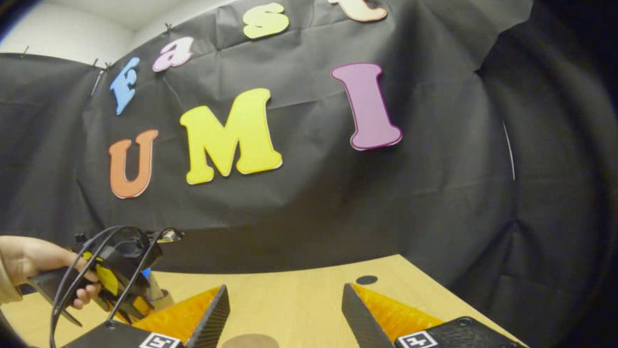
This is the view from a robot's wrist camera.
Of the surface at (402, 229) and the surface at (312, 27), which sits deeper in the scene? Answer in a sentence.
The surface at (312, 27) sits farther back.
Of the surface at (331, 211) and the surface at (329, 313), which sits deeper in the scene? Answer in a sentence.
The surface at (331, 211) sits farther back.
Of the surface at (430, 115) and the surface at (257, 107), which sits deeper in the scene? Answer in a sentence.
The surface at (257, 107) sits farther back.
